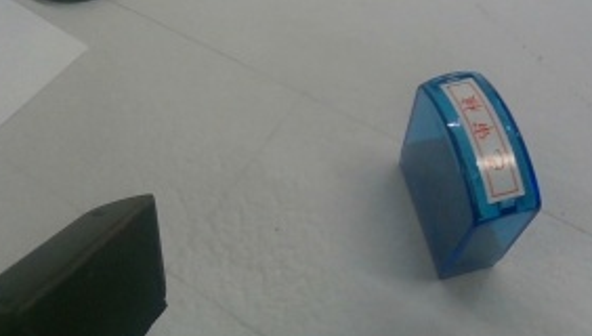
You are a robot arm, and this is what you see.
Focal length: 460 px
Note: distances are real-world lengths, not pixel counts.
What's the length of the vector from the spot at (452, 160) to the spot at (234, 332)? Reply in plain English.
Roughly 0.095m in a straight line.
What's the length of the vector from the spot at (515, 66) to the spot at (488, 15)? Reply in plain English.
Roughly 0.032m in a straight line.
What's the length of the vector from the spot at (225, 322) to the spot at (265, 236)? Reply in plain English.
Roughly 0.034m in a straight line.
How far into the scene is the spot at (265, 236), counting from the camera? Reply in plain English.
Somewhere near 0.173m.
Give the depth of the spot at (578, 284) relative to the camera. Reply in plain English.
Close to 0.149m.
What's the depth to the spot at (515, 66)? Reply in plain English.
Depth: 0.194m.
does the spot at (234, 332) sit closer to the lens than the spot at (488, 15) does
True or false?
true
